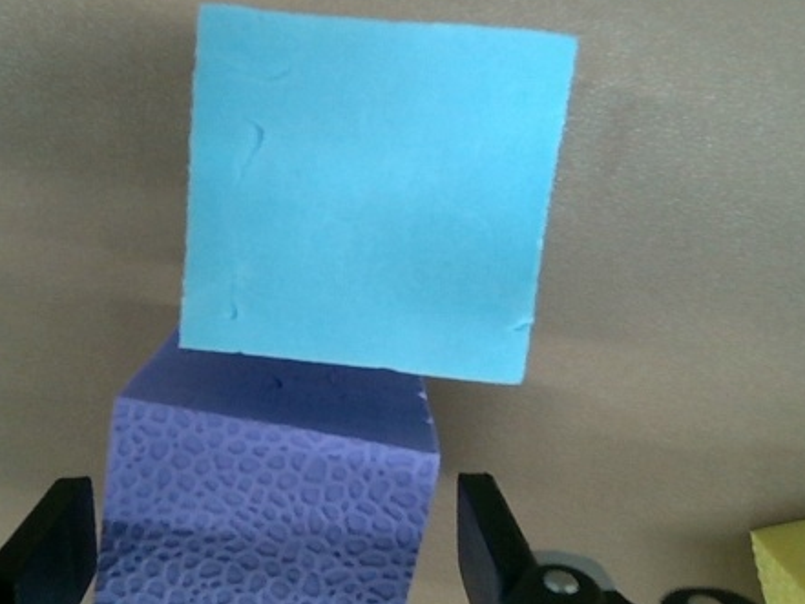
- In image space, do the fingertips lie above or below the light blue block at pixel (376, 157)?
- below
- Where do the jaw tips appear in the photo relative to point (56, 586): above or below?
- above
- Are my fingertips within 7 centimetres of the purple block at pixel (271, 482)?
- yes
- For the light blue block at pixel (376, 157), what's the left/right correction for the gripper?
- right by 1.9 centimetres
